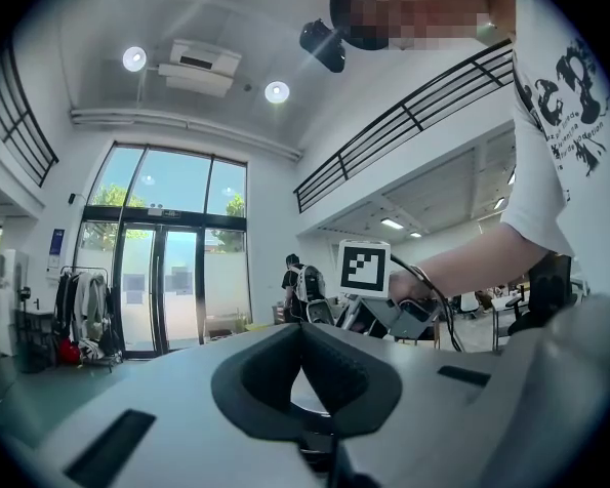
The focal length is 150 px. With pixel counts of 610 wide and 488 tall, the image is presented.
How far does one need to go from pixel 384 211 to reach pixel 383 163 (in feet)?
4.911

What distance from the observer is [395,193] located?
3292 millimetres

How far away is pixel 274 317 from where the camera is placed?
3346mm

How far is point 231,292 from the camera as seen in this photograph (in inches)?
139.95

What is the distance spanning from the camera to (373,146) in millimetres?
3134

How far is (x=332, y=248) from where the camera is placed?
5.722 m

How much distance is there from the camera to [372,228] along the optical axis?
17.400ft

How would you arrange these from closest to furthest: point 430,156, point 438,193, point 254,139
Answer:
1. point 430,156
2. point 438,193
3. point 254,139

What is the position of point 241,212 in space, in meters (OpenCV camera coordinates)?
(-1.842, -0.921, 4.266)

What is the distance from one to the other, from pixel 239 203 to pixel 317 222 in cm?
236.4

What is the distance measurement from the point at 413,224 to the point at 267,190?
5.174 meters

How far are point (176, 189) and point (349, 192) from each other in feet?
14.782

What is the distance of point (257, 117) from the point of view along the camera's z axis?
13.690 ft

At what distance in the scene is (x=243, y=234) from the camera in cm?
415.3

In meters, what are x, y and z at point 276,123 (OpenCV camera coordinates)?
(-0.962, -4.137, 4.516)

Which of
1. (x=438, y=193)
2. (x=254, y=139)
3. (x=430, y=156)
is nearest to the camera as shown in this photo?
(x=430, y=156)

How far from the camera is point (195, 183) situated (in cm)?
367.0

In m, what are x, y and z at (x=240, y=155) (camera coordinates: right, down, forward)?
(-2.062, -2.879, 4.407)

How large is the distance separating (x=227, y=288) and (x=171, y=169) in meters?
3.715

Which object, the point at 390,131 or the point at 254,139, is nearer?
the point at 390,131

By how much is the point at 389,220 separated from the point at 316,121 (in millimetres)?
4133

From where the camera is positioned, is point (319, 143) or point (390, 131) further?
point (319, 143)

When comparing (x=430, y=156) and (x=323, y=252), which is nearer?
(x=430, y=156)
